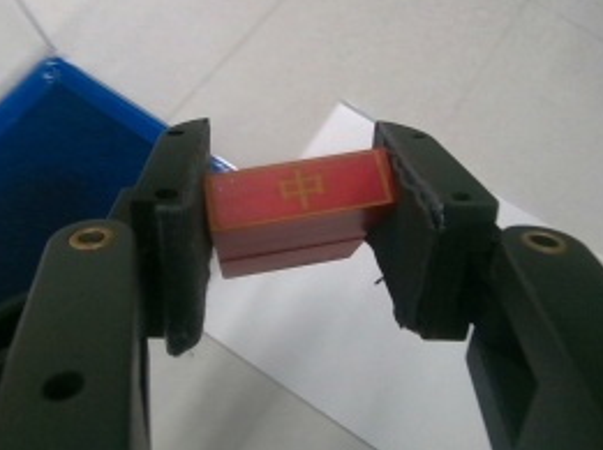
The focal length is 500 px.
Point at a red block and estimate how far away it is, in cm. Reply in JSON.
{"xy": [294, 211], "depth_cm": 7.7}
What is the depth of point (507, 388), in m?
0.066
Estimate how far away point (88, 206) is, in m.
0.166
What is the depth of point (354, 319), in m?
0.173
